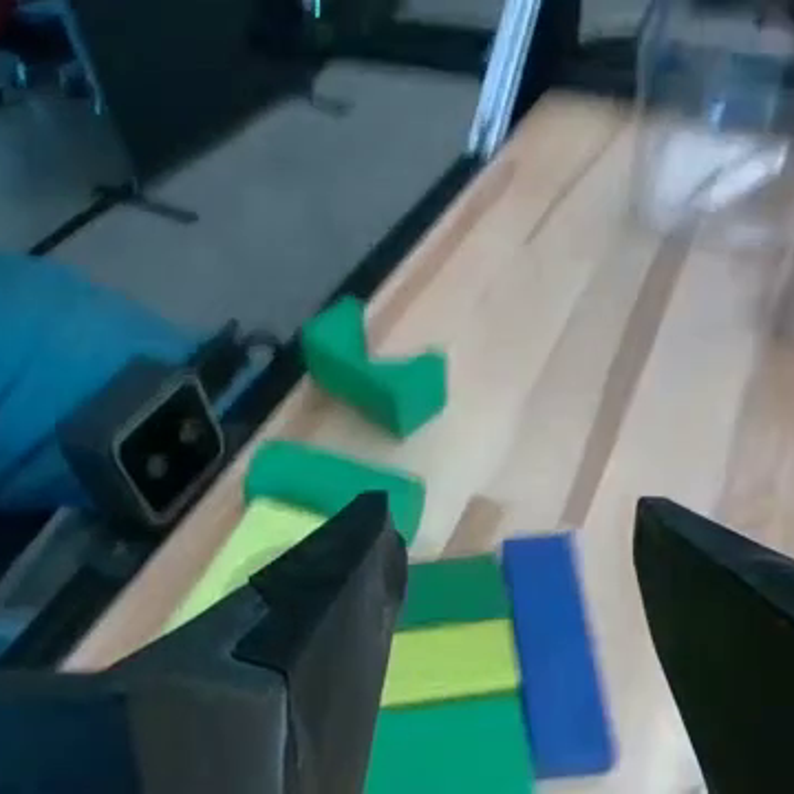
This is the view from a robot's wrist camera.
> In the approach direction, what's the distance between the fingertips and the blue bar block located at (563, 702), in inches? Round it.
3
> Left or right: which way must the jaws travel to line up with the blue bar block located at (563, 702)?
right
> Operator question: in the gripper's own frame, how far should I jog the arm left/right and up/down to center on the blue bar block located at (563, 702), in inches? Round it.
right 1, down 4
